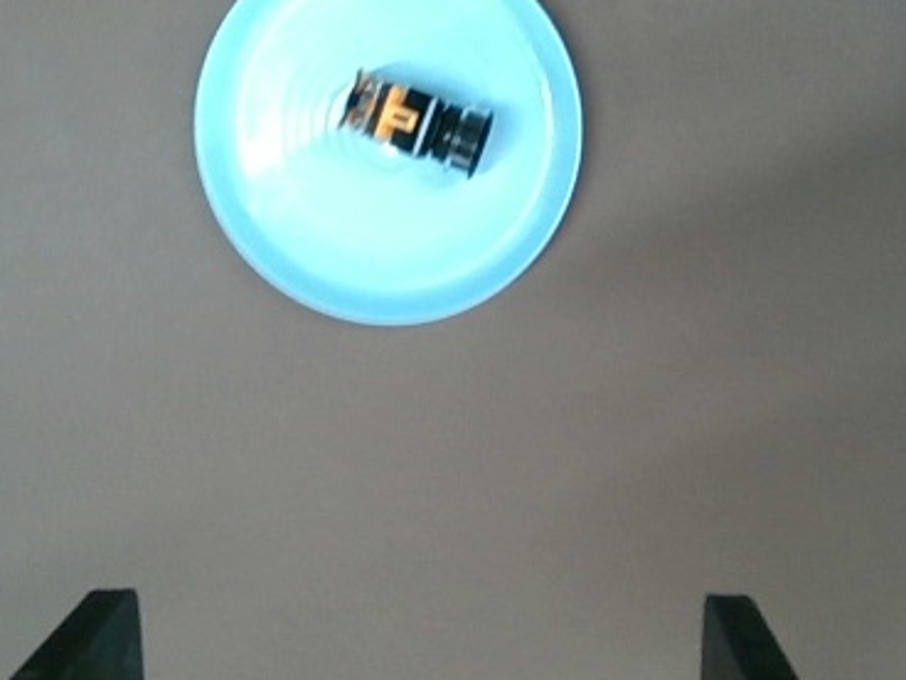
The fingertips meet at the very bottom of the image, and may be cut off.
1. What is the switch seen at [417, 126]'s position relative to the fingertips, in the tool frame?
0.7 in to the left; 4.3 in up; 11.0 in forward
